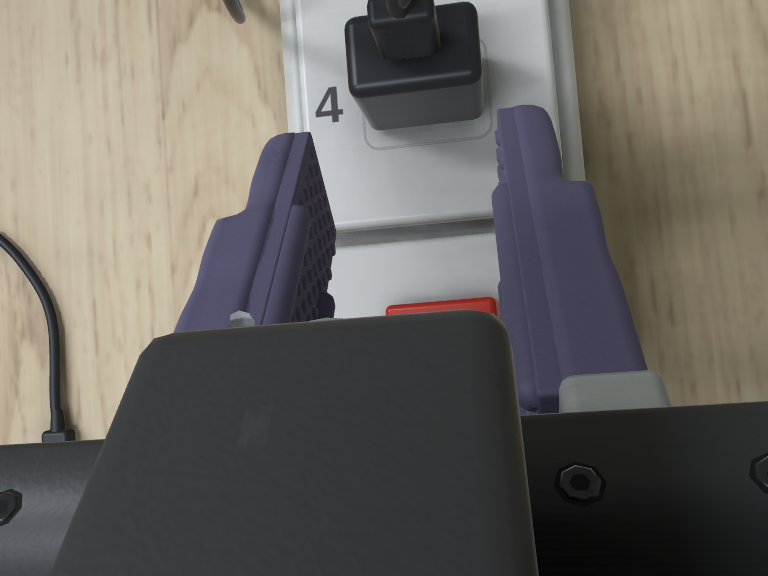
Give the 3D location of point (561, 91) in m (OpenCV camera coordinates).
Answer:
(0.059, -0.065, 0.232)

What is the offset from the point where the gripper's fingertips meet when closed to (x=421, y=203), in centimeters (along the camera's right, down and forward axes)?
(0.6, -0.2, 7.2)

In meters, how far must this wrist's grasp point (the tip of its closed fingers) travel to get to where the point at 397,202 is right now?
0.074

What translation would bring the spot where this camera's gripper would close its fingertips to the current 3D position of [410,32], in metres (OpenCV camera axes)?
(0.001, -0.037, 0.015)

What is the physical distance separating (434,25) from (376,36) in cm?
1.4

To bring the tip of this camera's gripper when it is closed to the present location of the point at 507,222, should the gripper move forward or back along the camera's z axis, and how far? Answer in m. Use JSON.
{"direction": "back", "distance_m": 0.040}

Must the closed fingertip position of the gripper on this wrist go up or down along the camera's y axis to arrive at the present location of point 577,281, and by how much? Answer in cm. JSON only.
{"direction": "down", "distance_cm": 2.4}

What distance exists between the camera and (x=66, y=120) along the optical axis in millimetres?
293

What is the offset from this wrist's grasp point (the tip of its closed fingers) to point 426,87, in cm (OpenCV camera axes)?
(0.6, -2.9, 3.5)

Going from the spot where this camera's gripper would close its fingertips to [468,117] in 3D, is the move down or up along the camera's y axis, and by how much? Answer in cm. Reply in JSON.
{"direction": "up", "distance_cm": 2.8}

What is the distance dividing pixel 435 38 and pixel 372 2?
0.020 m

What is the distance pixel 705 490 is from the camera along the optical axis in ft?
0.213

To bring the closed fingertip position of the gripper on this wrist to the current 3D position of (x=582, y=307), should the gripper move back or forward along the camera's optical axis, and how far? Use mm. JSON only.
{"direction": "back", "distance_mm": 59}

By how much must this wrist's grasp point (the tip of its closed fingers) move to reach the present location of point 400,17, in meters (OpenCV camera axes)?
(-0.002, -0.038, 0.009)

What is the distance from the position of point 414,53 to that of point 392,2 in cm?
2.7

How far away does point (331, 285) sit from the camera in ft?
0.767

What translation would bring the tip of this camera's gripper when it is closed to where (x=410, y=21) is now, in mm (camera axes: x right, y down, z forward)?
(0, -38, 10)

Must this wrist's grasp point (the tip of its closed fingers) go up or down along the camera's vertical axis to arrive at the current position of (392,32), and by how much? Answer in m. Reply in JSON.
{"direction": "up", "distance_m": 0.037}

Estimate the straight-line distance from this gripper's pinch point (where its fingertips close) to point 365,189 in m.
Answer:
0.077

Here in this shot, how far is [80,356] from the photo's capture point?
0.287 metres
